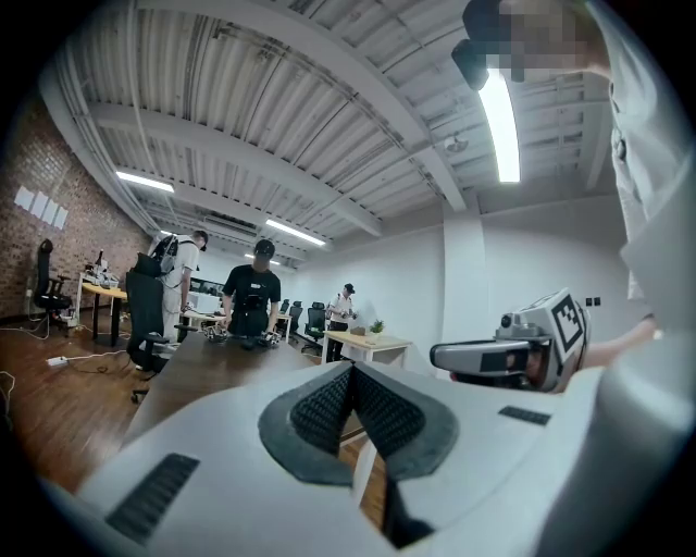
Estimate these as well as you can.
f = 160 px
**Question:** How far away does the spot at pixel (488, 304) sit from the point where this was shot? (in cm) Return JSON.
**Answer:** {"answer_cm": 156.0}

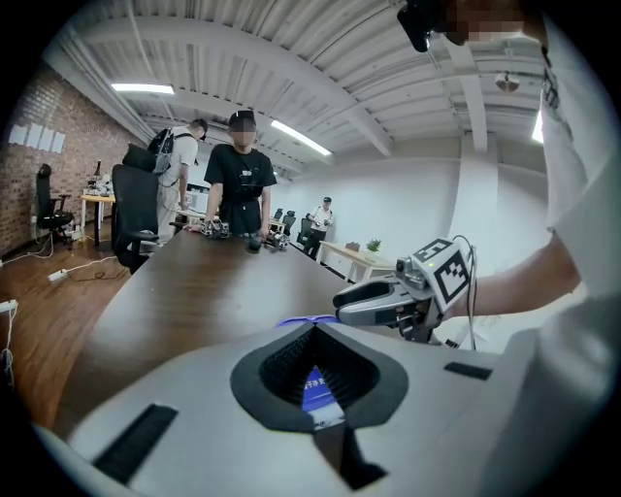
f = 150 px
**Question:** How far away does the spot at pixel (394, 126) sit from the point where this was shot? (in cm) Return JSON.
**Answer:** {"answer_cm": 184.8}

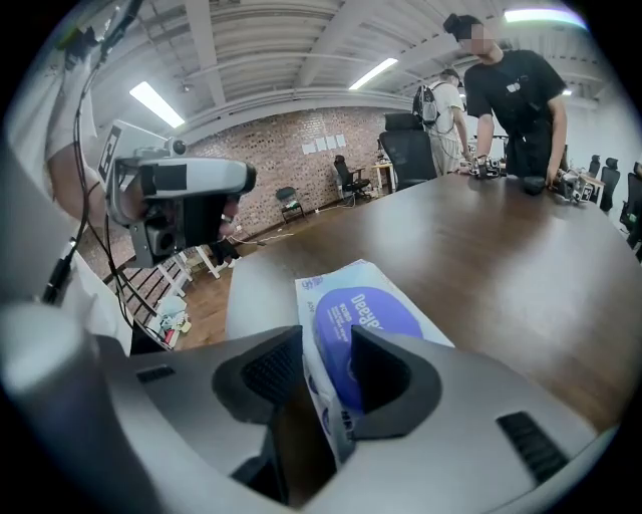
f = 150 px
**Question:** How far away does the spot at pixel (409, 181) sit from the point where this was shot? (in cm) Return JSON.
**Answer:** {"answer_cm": 84.0}

